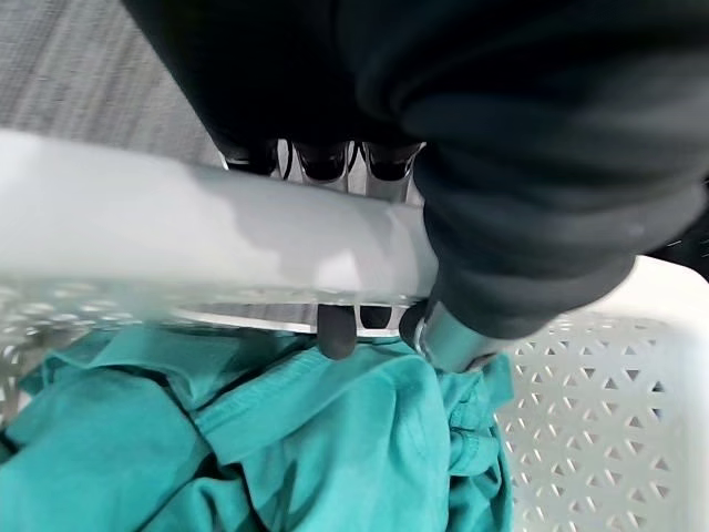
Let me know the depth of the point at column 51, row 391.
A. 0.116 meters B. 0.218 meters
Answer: A
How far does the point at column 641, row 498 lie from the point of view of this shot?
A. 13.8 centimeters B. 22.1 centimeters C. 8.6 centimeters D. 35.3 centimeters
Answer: A
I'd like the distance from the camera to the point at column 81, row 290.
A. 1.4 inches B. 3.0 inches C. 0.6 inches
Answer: B
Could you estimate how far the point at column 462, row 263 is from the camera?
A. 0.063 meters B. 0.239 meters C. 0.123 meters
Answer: A
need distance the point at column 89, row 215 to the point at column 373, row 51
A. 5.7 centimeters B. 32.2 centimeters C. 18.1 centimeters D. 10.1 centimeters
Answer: A
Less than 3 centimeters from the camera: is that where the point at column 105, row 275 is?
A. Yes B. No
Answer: B
